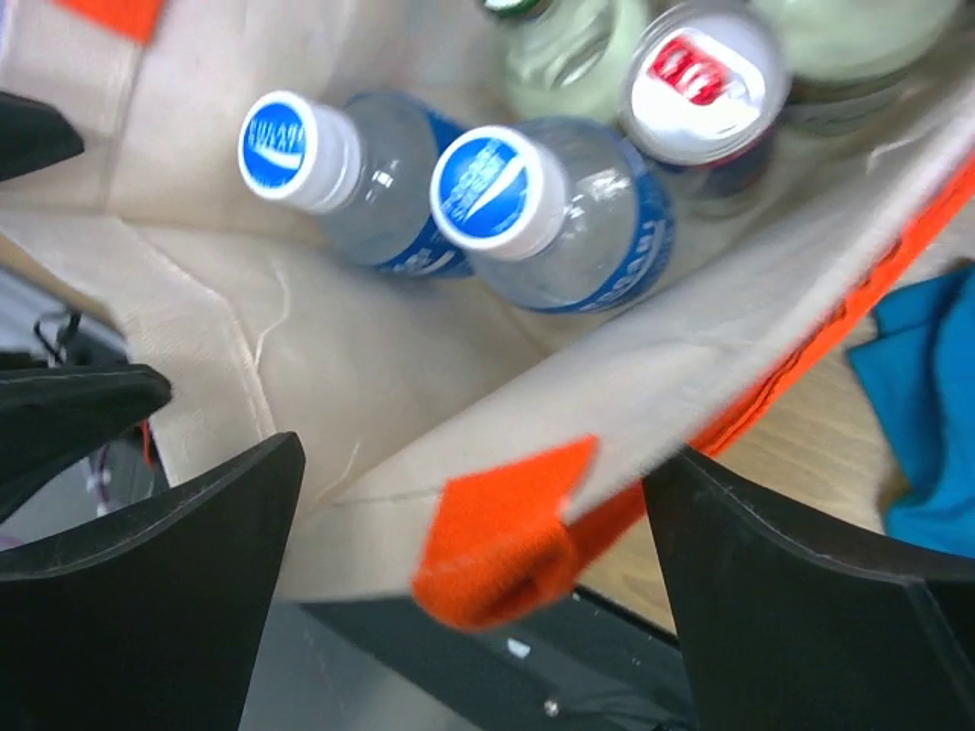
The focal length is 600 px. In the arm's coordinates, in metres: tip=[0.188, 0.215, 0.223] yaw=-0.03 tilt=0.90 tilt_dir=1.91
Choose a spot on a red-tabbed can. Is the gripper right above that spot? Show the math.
Red-tabbed can: pixel (706, 90)
Going straight down, the gripper lands at: (635, 383)
Error right in the picture ≈ 0.049 m
Error up in the picture ≈ 0.106 m
Picture right, in the arm's axes = (cos(yaw), sin(yaw)) = (cos(-0.03), sin(-0.03)) = (1.000, -0.030)
Picture up, in the arm's axes = (-sin(yaw), cos(yaw)) = (0.030, 1.000)
Move = error right × picture right + error up × picture up = 0.049 × (1.000, -0.030) + 0.106 × (0.030, 1.000) = (0.052, 0.105) m
Goal = tip + move = (0.188, 0.215) + (0.052, 0.105) = (0.240, 0.320) m
Distance to move = √(0.052² + 0.105²) = 0.117 m
Lined up (within 0.02 m)? 0.117 ≥ 0.02, so no
